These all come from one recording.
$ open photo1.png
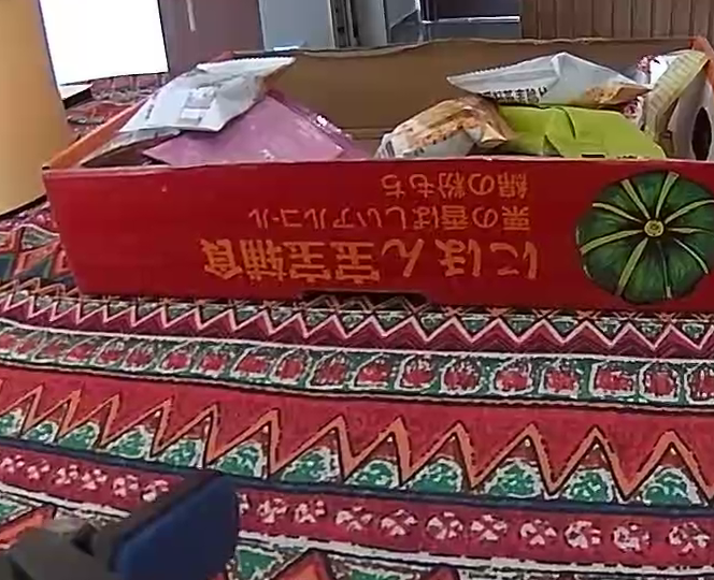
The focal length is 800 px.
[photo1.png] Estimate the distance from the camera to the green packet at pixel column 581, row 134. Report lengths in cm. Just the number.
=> 32
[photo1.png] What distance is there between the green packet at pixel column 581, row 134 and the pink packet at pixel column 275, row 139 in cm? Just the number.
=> 16
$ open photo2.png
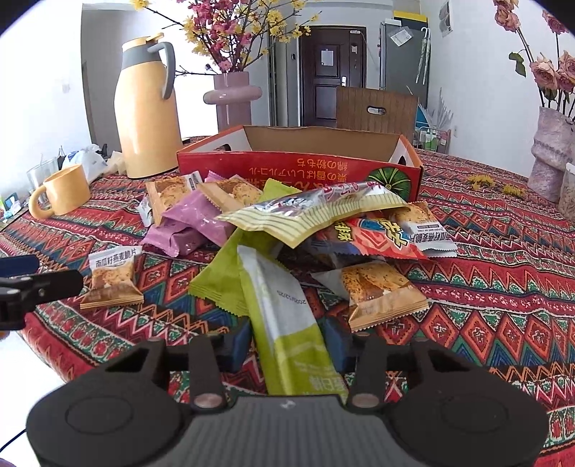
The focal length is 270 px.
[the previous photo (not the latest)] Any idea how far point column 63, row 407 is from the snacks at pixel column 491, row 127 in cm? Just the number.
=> 22
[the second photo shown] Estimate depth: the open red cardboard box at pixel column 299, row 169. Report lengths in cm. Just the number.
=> 30
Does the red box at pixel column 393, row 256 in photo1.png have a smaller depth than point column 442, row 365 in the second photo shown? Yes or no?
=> no
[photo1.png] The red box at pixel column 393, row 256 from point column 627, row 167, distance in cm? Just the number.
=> 10
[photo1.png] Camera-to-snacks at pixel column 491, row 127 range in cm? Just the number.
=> 33
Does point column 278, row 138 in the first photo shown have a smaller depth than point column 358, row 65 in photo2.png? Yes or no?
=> yes
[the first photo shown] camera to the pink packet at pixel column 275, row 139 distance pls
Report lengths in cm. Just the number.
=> 40
